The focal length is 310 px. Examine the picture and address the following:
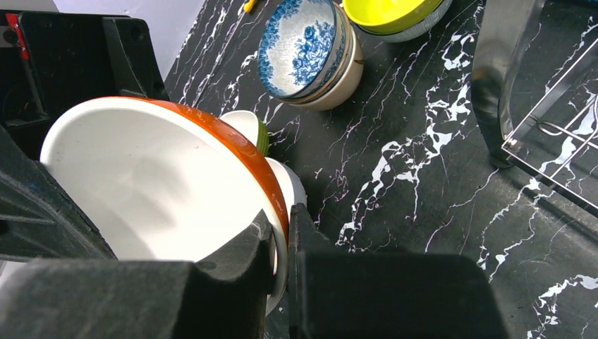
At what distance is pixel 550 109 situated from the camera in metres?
0.26

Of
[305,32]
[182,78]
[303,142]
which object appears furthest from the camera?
[182,78]

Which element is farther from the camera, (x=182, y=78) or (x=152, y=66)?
(x=182, y=78)

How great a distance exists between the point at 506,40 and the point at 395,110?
213mm

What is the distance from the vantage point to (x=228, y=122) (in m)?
0.45

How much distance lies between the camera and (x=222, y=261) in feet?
0.25

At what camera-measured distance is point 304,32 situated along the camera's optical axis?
367 mm

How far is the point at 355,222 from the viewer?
1.150 ft

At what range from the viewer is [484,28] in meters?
0.14

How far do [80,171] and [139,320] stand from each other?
0.459ft

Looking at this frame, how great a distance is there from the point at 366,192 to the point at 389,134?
7.1cm

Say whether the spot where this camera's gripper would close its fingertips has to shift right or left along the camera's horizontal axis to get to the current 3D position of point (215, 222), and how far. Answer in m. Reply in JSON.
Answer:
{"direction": "left", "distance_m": 0.037}

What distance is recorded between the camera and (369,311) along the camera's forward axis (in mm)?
30

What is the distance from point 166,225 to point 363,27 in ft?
0.87

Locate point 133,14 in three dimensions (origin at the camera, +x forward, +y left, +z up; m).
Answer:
(0.606, 0.332, 0.316)

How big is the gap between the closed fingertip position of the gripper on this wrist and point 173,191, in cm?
6.0

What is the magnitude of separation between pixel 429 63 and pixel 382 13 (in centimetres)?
7.7

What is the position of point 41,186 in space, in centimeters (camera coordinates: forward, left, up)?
(13.2, 11.2, -0.6)

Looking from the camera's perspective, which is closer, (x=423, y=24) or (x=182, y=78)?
(x=423, y=24)

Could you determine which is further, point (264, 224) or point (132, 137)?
point (132, 137)

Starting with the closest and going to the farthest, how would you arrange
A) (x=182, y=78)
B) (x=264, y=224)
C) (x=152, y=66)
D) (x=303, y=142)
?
(x=264, y=224)
(x=152, y=66)
(x=303, y=142)
(x=182, y=78)

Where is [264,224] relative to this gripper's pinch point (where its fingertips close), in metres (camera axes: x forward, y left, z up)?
(-0.040, 0.005, -0.001)

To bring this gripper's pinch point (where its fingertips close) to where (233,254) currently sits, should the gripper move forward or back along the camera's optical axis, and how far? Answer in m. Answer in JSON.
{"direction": "back", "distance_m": 0.067}

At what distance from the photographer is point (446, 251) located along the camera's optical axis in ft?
0.95

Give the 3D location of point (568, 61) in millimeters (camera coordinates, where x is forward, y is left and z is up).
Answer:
(262, -233, 96)

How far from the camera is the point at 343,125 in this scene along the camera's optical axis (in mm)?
388

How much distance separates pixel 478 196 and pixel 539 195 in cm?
4.6
